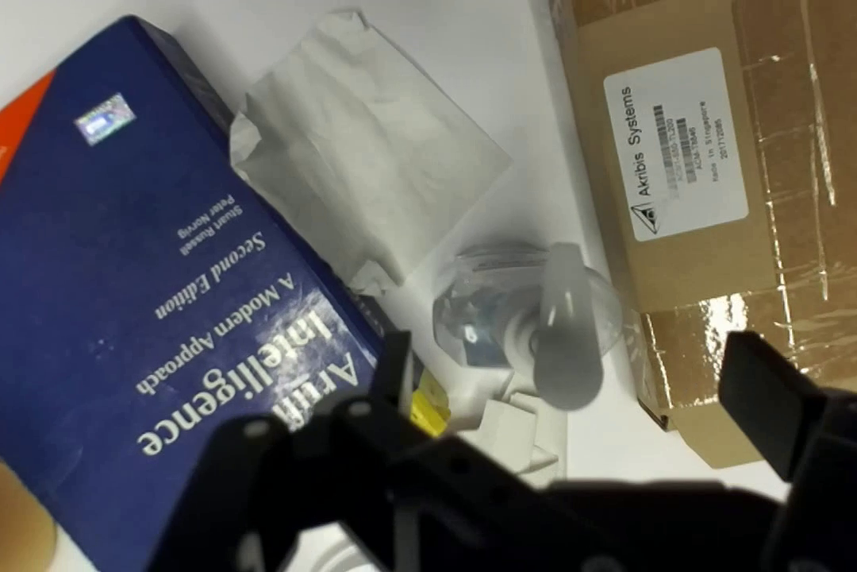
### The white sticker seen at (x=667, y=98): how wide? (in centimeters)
5.2

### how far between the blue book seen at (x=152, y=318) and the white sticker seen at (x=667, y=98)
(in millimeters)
259

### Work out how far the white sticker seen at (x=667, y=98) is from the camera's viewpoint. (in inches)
10.3

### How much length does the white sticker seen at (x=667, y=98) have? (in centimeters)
7.7

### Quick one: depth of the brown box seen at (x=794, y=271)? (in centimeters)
27.4

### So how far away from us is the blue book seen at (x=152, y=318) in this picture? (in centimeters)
27.6

